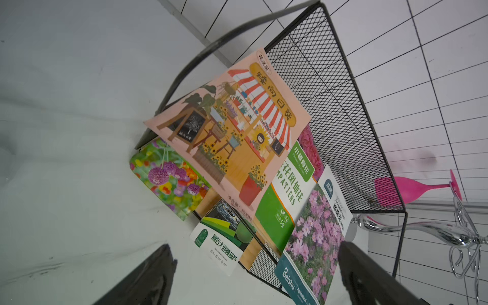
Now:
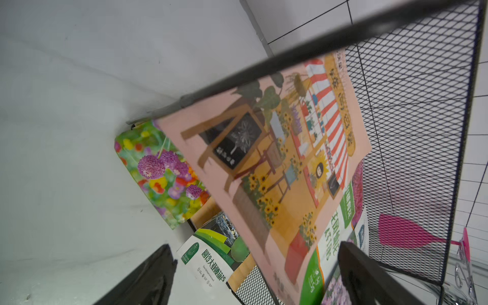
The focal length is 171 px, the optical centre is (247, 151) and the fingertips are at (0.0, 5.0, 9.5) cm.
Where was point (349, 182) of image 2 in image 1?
[296, 145]
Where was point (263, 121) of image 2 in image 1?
[205, 114]
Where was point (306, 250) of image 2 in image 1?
[259, 189]
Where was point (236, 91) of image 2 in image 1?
[184, 101]
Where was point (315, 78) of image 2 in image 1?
[242, 81]
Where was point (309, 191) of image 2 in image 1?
[253, 151]
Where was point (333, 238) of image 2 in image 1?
[292, 187]
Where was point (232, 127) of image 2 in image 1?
[185, 120]
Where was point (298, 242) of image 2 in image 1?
[250, 184]
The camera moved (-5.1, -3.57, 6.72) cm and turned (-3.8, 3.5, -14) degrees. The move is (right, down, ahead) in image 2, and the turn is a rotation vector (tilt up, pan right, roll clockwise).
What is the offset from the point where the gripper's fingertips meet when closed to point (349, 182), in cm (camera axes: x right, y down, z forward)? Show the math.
Match in image 1: (296, 145)
Lens distortion: small
Corrected for the turn = (296, 145) rotated by (3.8, -3.5, 14) degrees = (286, 145)
Parallax in x = 286 − 349 = -63 px
Pixels from centre = 286 − 247 = 39 px
Depth = (focal length × move right − pixels from centre × move ahead) / parallax = (171 × (-5.1) − 39 × 6.72) / (-63) = (-872.1 − 262.08) / (-63) = -1134.18 / (-63) = 18.0 cm
Right of the camera ≈ 10.9 cm
Down from the camera ≈ 3.0 cm
From the fingertips = (right, down, depth) − fingertips = (10.9, 3.0, 18.0) − (0.0, 5.0, 9.5) = (10.9, -2.0, 8.5) cm
Would the fingertips close on that exact spot? no
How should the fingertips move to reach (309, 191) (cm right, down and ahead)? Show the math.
Match in image 1: (253, 151)
Lens distortion: small
Corrected for the turn = (253, 151) rotated by (3.8, -3.5, 14) degrees = (244, 140)
Parallax in x = 244 − 309 = -65 px
Pixels from centre = 244 − 247 = -3 px
Depth = (focal length × move right − pixels from centre × move ahead) / parallax = (171 × (-5.1) − (-3) × 6.72) / (-65) = (-872.1 − (-20.16)) / (-65) = -851.94 / (-65) = 13.1 cm
Right of the camera ≈ 4.8 cm
Down from the camera ≈ 2.8 cm
From the fingertips = (right, down, depth) − fingertips = (4.8, 2.8, 13.1) − (0.0, 5.0, 9.5) = (4.8, -2.2, 3.6) cm
Would the fingertips close on that exact spot? no
